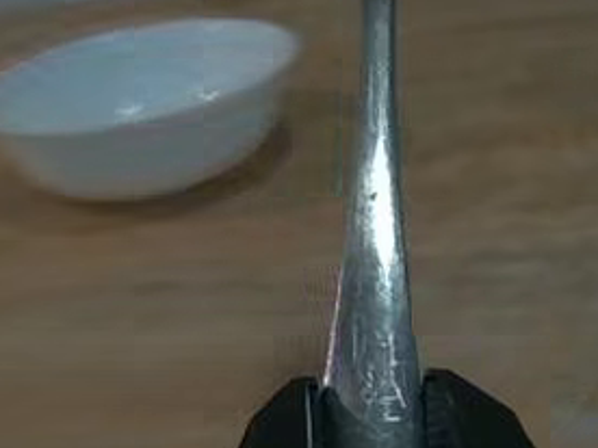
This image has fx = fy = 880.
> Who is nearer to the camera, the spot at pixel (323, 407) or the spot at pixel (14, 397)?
the spot at pixel (323, 407)
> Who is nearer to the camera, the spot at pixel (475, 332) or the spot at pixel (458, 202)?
the spot at pixel (475, 332)
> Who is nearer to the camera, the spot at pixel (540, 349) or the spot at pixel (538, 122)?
the spot at pixel (540, 349)
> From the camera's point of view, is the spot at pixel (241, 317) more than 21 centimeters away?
yep
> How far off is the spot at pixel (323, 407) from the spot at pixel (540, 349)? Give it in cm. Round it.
17 centimeters
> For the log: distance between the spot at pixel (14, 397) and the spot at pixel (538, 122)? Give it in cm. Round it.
26 centimeters
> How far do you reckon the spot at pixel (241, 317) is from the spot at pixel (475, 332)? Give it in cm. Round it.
8 centimeters
